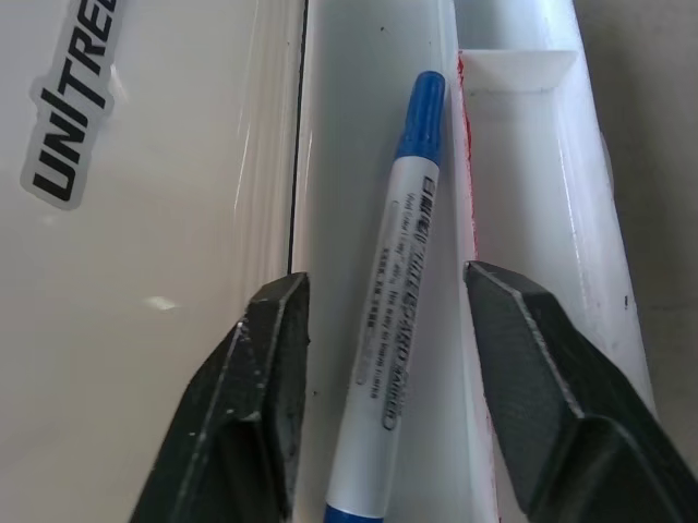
- Tell me the distance from the camera to the spot at pixel (410, 230). A rough figure will do.
- 11 cm
- Which is the closer of the two, the spot at pixel (350, 345) or the spot at pixel (524, 488)?
- The spot at pixel (524, 488)
- How far away does the spot at pixel (71, 114) sit from the point where this was shot? A rough figure will do.
- 10 cm
- What's the distance to the spot at pixel (335, 484) from the camera position? A rough figure will do.
- 10 cm
- Work out which of the spot at pixel (527, 366) and the spot at pixel (635, 196) is closer to the camera.
- The spot at pixel (527, 366)
- Work out how far the spot at pixel (635, 196) is from the spot at pixel (350, 345). A rough figure will do.
- 10 cm
